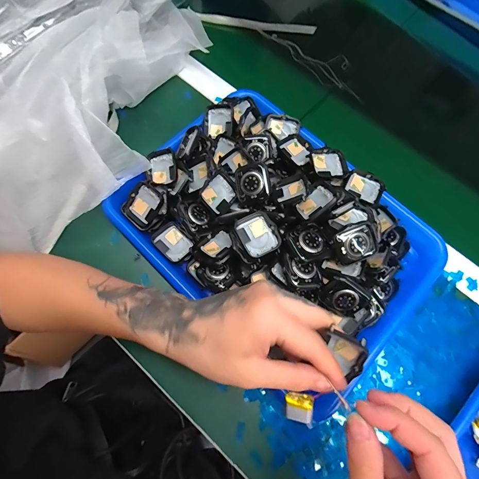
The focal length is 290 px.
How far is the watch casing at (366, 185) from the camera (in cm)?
34.1
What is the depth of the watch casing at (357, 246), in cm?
28.9
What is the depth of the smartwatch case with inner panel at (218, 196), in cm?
32.4
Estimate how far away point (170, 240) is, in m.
0.324
